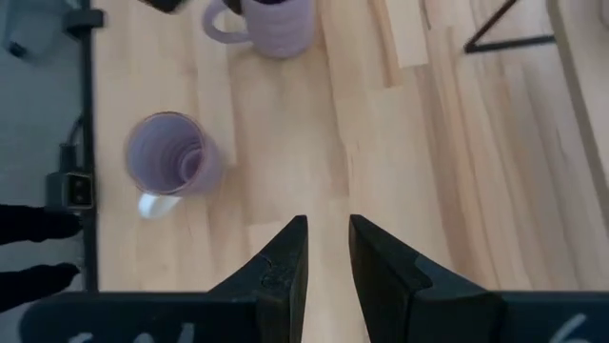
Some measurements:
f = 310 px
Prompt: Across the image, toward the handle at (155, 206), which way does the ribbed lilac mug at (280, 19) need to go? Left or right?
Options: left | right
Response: left

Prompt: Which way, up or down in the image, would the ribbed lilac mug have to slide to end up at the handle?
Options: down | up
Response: down

